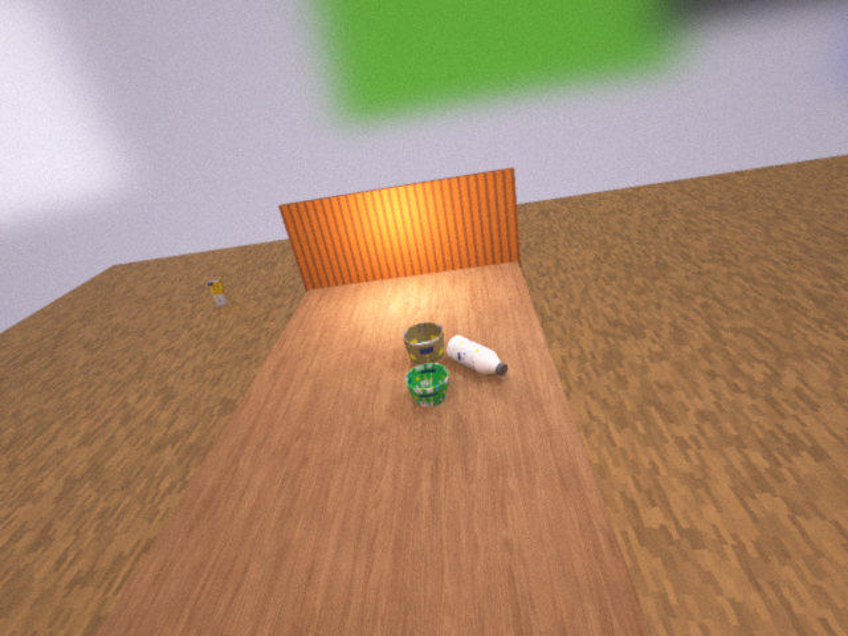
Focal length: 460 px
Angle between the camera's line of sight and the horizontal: 28 deg
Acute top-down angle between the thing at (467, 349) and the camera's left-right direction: 51 deg
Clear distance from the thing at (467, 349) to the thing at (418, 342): 0.022 metres
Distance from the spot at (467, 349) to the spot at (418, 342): 0.188 metres
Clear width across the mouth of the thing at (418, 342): 0.103 metres
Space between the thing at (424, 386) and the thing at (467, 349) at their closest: 0.072 metres
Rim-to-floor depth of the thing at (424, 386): 0.056 metres
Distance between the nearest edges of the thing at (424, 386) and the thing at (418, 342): 0.075 metres
